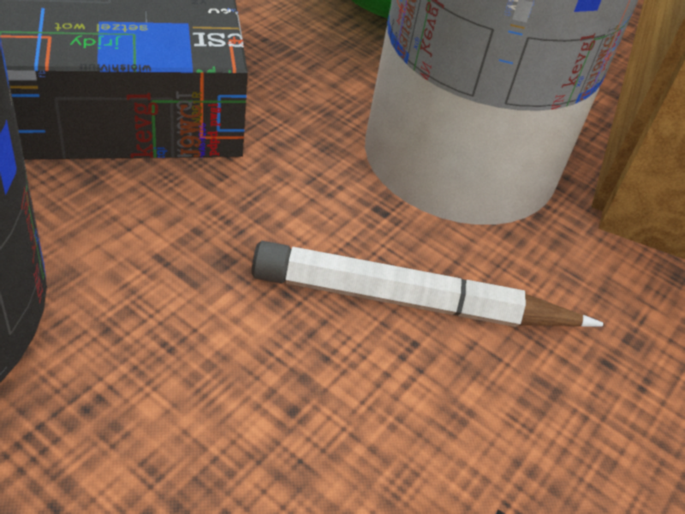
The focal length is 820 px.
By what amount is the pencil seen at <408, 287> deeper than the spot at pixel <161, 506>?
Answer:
Around 3.8 cm deeper.
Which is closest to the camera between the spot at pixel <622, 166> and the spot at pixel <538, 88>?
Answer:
The spot at pixel <538, 88>, it seems.
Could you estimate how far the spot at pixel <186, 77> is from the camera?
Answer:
I'd estimate 21.3 cm.
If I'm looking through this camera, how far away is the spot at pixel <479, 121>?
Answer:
Depth: 20.5 cm.
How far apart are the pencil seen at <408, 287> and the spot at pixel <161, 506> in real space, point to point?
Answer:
approx 7.7 cm
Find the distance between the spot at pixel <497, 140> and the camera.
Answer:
Approximately 20.9 cm.
